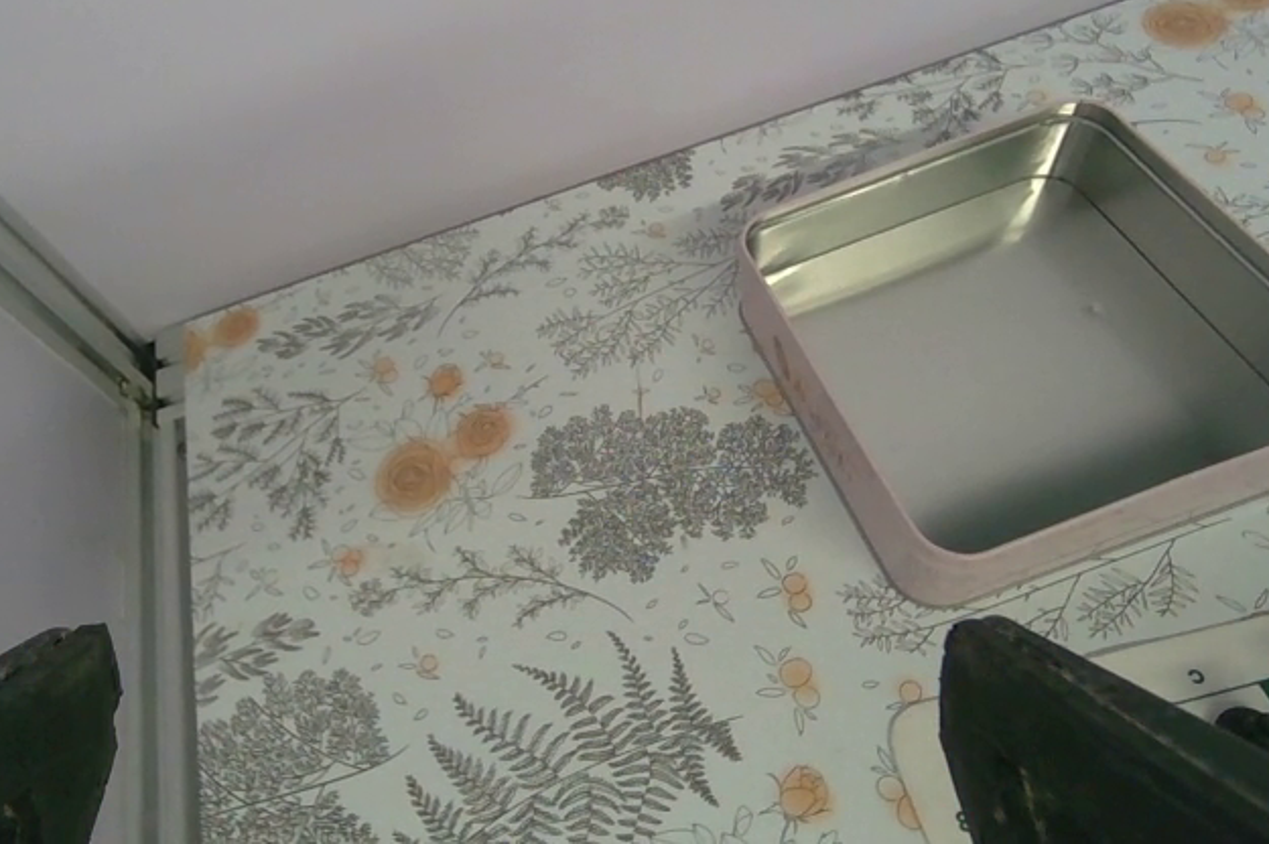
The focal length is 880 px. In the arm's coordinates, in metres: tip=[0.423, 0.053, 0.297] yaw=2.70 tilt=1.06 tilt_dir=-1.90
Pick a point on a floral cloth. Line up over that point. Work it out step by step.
Floral cloth: at (559, 636)
Going straight down, the gripper lands: below the image
Gap right in the image ≈ -0.044 m
Gap up in the image ≈ 0.092 m
Image right, in the arm's axes = (cos(yaw), sin(yaw)) = (cos(2.70), sin(2.70)) = (-0.904, 0.427)
Image up, in the arm's axes = (-sin(yaw), cos(yaw)) = (-0.427, -0.904)
Move = gap right * image right + gap up * image up = -0.044 * (-0.904, 0.427) + 0.092 * (-0.427, -0.904) = (0.000, -0.102) m
Goal = tip + move = (0.423, 0.053) + (0.000, -0.102) = (0.423, -0.049) m
Distance to move = sqrt(0.000^2 + (-0.102)^2) = 0.102 m
Lined up before moving (within 0.02 m)? 0.102 >= 0.02, so no
